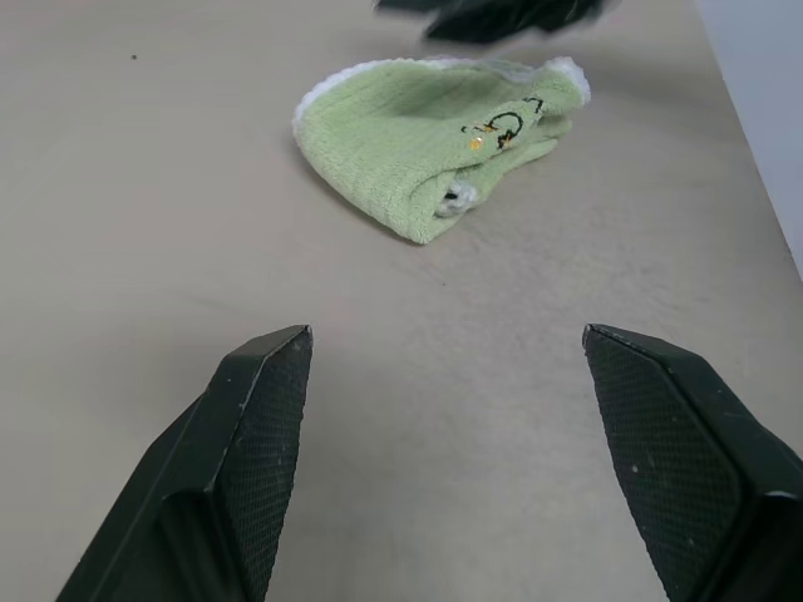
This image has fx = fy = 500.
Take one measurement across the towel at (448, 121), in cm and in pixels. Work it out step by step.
True size ≈ 9.6 cm
Edges: (400, 59), (497, 184)
Size in the image = √((497 − 400)² + (184 − 59)²) = 158 px
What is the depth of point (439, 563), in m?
0.160
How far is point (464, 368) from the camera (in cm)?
21.2
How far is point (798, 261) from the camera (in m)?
0.275
